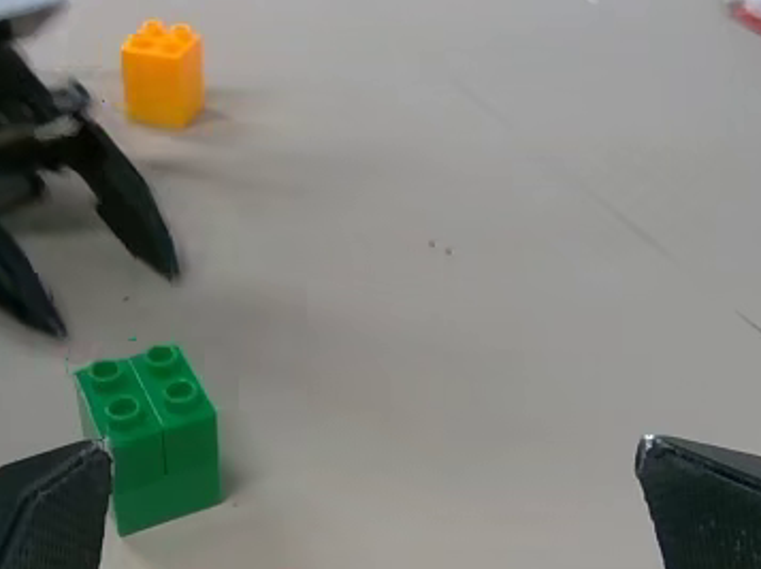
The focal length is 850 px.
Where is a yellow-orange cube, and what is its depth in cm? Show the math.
Location: (163, 56)
Endpoints: (163, 24), (163, 126)
Apparent span = 126 - 24 = 102 px
True span ~ 5.0 cm
Depth = focal length * true span / apparent span = 850 * 5.0 / 102 = 41.7 cm
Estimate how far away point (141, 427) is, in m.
0.21
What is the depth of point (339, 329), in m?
0.29
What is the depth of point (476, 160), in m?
0.40
